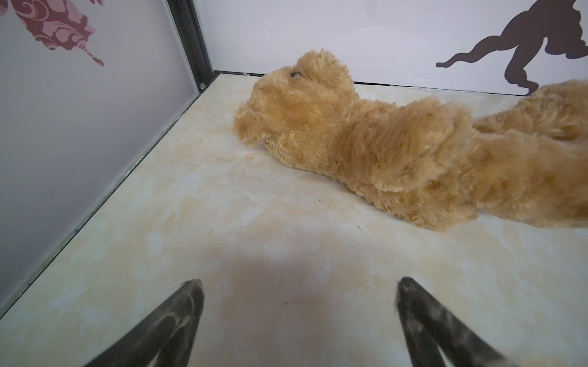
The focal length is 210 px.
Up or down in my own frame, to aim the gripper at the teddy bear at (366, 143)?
up
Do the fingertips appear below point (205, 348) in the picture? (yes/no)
no
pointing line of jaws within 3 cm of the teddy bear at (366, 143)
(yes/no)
no
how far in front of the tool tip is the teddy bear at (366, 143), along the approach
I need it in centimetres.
8.8 cm
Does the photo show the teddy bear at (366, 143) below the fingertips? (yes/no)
no
